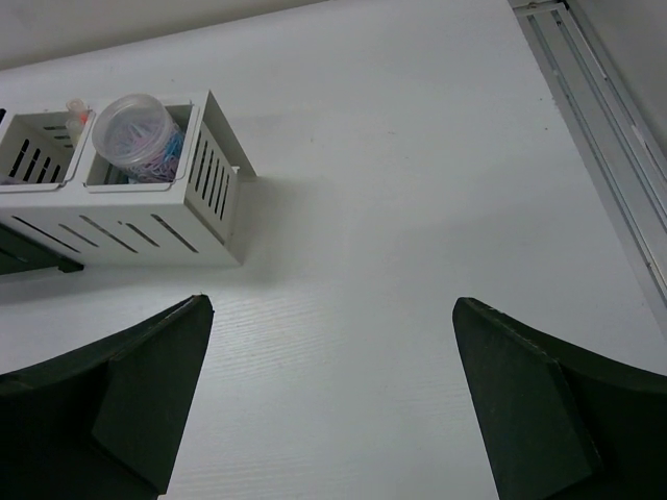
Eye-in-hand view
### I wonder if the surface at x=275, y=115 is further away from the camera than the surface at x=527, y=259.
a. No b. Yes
b

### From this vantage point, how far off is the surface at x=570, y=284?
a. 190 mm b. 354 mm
b

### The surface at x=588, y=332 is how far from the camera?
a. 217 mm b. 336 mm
b

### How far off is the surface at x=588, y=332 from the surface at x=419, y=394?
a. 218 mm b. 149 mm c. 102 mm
b

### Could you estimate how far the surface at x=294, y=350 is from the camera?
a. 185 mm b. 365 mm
b

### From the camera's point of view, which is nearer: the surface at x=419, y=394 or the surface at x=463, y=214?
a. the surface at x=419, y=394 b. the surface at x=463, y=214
a

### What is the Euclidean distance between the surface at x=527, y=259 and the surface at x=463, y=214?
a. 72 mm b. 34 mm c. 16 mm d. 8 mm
a

